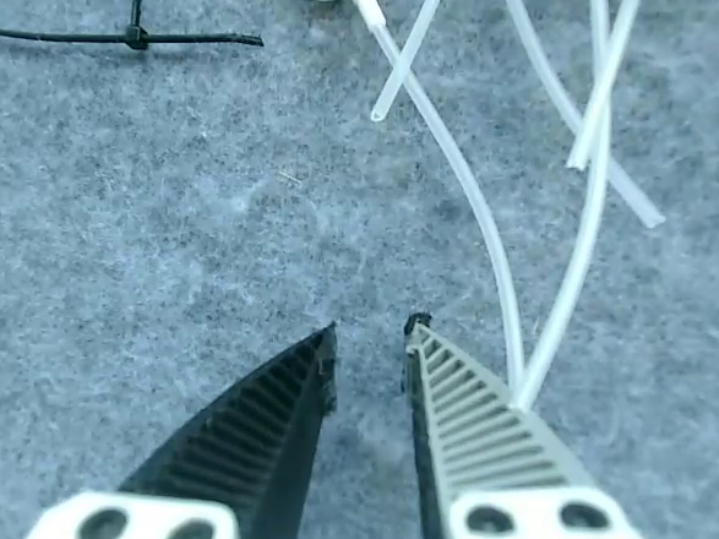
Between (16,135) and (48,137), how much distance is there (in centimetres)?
1.0

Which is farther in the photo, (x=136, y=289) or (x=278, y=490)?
(x=136, y=289)

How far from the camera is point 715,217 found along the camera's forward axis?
0.118m

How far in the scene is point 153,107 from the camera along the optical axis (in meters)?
0.142

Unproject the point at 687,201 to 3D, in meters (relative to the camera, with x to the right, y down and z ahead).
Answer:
(0.070, -0.014, 0.119)

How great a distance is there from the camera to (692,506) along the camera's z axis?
119 millimetres

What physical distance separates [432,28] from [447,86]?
14 millimetres

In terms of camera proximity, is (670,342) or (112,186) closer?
(670,342)

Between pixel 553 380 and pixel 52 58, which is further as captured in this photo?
pixel 52 58

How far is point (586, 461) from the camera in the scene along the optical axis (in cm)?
12.3

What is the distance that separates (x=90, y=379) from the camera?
0.476 feet

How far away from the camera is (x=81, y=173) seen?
146 mm

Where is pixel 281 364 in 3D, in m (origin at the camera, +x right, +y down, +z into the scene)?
(-0.016, 0.019, 0.110)

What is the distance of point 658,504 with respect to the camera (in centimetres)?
12.0

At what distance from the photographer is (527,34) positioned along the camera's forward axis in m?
0.125

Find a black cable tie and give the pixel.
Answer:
(139, 38)

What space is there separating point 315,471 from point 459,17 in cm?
11.2

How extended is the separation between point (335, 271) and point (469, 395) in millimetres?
47
